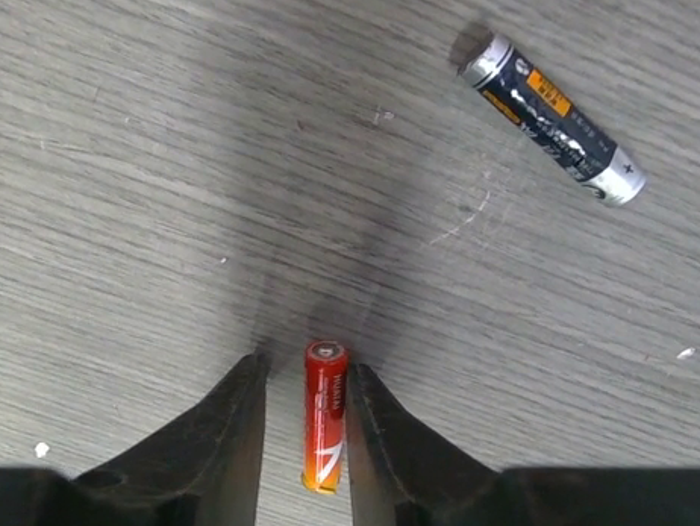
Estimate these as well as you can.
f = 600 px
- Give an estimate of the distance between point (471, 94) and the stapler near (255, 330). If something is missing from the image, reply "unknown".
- unknown
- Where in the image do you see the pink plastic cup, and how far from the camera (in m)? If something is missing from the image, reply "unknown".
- unknown
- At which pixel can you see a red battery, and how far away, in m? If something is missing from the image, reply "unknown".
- (326, 414), 0.147 m
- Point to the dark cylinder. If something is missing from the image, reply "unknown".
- (552, 118)
